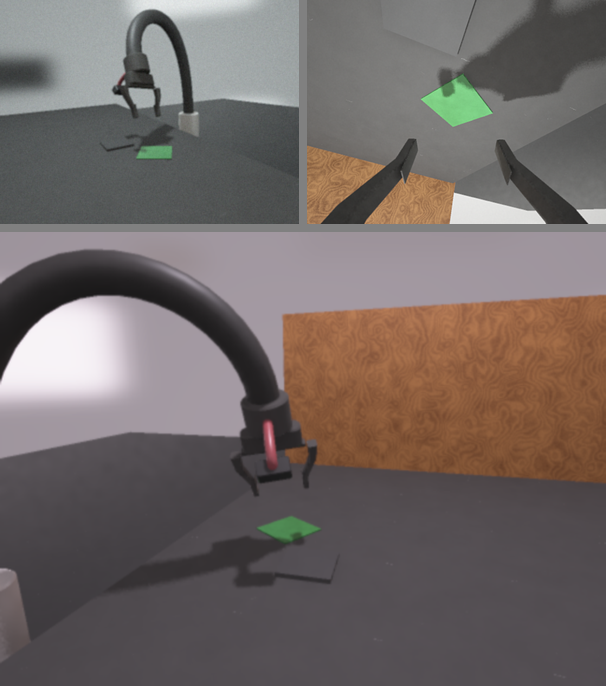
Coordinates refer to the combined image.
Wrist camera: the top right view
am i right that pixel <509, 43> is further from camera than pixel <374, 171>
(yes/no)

no

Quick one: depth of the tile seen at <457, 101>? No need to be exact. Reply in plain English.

The distance from the camera to the tile seen at <457, 101> is 21 cm.

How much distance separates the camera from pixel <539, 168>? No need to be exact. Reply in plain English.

Pixel <539, 168> appears at a camera distance of 189 cm.

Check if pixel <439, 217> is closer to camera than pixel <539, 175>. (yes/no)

yes

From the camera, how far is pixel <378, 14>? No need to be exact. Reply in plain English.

Pixel <378, 14> sits 13 cm from the camera.

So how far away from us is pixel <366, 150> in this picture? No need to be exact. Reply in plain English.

Pixel <366, 150> sits 45 cm from the camera.

